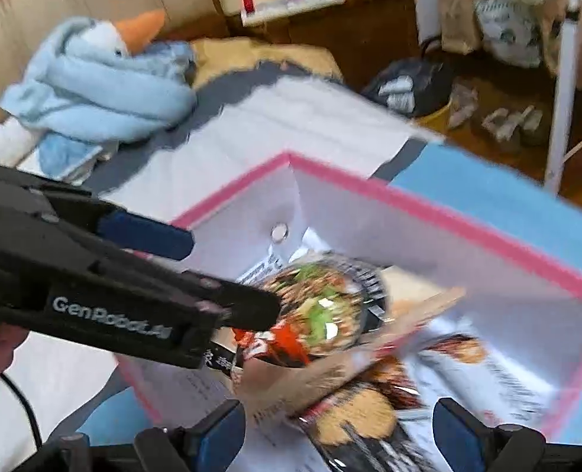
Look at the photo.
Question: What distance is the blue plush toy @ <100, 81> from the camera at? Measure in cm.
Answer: 66.3 cm.

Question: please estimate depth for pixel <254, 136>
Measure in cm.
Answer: 62.5 cm.

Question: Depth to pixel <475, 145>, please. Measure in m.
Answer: 1.220 m.

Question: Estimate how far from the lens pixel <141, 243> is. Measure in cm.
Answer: 22.4 cm.

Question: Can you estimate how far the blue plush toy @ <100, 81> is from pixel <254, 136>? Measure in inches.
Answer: 11.7 in.

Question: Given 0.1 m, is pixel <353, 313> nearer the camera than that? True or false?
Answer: False.

